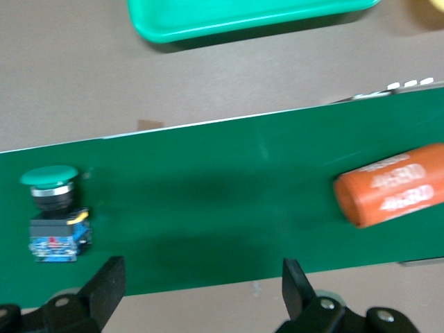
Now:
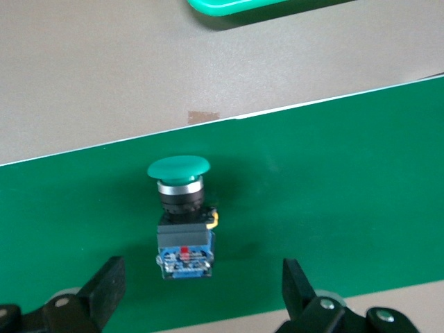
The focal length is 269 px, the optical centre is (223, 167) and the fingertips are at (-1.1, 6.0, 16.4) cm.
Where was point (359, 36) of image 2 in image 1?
[284, 64]
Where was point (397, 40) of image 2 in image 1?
[317, 69]
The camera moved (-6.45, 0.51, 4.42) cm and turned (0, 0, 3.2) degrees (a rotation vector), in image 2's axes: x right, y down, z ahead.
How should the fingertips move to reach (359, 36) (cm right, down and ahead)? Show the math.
Same point in image 1: (284, 64)
Lens distortion: small
Without the rotation = (284, 64) rotated by (0, 0, -3.2) degrees = (278, 61)
Shift in x = 278 - 359 = -81 px
Pixels from centre = 278 - 223 = 55 px
Depth = (focal length · move right - pixels from centre · move ahead) / shift = (269 · (-6.45) - 55 · 4.42) / (-81) = (-1735.05 - 243.1) / (-81) = -1978.15 / (-81) = 24.4 cm
Right of the camera ≈ 12.5 cm
Down from the camera ≈ -12.0 cm
Offset = (right, down, depth) - fingertips = (12.5, -12.0, 24.4) - (-1.1, 6.0, 16.4) = (13.6, -18.0, 8.0) cm
If I closed now, would that point be between the fingertips? no
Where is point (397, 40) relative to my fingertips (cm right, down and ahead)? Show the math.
Same point in image 1: (317, 69)
Lens distortion: small
Without the rotation = (317, 69) rotated by (0, 0, -3.2) degrees = (311, 64)
Shift in x = 311 - 397 = -86 px
Pixels from centre = 311 - 223 = 88 px
Depth = (focal length · move right - pixels from centre · move ahead) / shift = (269 · (-6.45) - 88 · 4.42) / (-86) = (-1735.05 - 388.96) / (-86) = -2124.01 / (-86) = 24.7 cm
Right of the camera ≈ 16.1 cm
Down from the camera ≈ -11.9 cm
Offset = (right, down, depth) - fingertips = (16.1, -11.9, 24.7) - (-1.1, 6.0, 16.4) = (17.2, -17.9, 8.3) cm
If I closed now, would that point be between the fingertips? no
